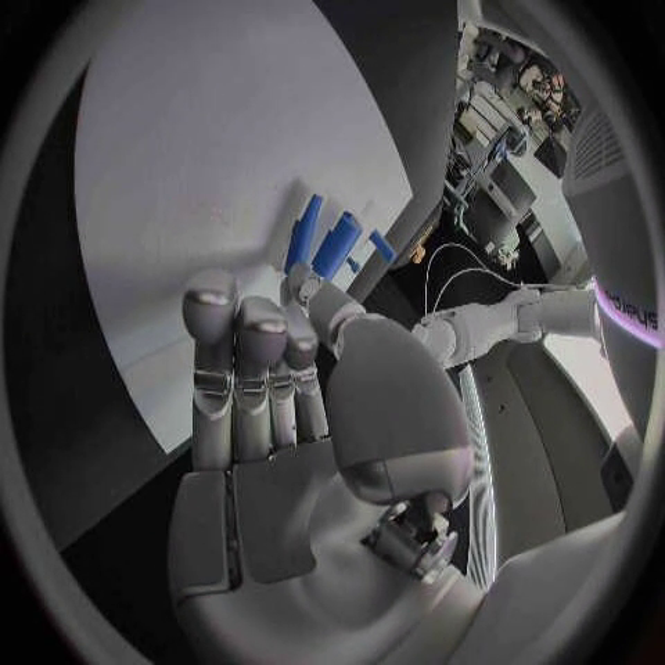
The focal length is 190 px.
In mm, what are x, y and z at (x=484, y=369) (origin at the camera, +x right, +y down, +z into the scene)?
(2577, 488, 2410)

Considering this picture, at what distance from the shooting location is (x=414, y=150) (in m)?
0.18

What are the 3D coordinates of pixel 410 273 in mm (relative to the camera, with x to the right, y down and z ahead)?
(1490, -843, 3091)

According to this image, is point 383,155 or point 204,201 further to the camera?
point 383,155

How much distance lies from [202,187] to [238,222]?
30mm

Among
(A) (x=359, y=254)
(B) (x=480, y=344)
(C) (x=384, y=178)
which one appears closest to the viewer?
(C) (x=384, y=178)

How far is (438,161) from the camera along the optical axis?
0.859 feet

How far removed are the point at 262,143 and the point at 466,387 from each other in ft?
11.94

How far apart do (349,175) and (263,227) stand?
0.264ft

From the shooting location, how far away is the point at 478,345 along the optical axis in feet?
1.16

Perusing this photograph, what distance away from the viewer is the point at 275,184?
0.301ft

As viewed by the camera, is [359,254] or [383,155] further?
[359,254]

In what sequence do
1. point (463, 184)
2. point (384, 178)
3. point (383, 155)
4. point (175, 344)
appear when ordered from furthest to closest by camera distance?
point (463, 184), point (384, 178), point (383, 155), point (175, 344)

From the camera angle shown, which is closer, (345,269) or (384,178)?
(384,178)

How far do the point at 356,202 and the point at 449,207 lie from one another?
154.6 centimetres

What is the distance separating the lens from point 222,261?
0.10 meters

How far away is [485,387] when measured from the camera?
7.080 ft

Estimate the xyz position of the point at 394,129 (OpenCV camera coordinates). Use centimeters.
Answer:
(6.1, -15.0, 12.7)

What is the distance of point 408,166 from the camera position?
0.655 ft

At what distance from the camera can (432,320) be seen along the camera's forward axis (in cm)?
38.6

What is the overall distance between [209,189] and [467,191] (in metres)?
1.57

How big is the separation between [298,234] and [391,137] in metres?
0.12

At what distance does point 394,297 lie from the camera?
2.64m
